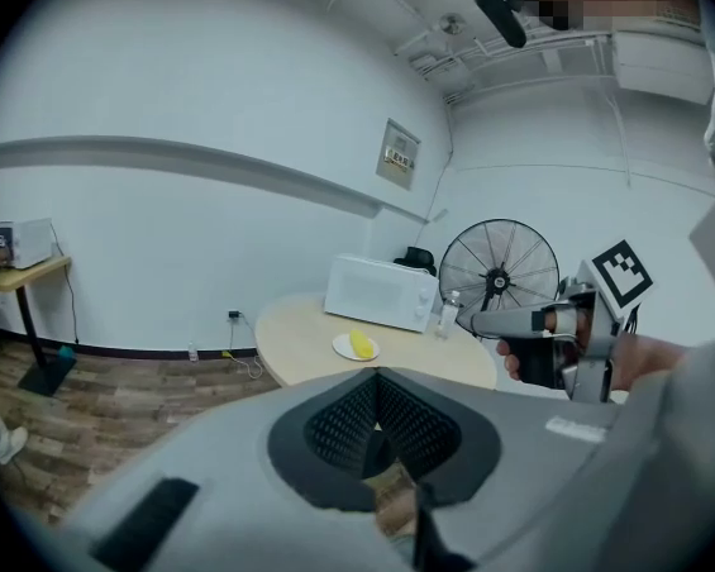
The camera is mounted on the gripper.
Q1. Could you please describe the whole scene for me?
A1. A round, light-coloured table stands in a white-walled room, holding a white microwave, a clear bottle and a white plate with a yellow item on it. A large black fan stands behind the table, and a hand on the right is holding a gripper device with a black-and-white square marker. The gripper with the camera fills the lower part of the view, and another table is at the left.

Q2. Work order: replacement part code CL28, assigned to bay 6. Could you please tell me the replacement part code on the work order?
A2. It is CL28.

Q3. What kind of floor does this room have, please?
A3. The floor has a brown wood-plank look.

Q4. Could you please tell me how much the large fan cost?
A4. I'm sorry, but the fan's price can't be told from this photo.

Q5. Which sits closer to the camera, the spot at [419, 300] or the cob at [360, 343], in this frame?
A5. the cob at [360, 343]

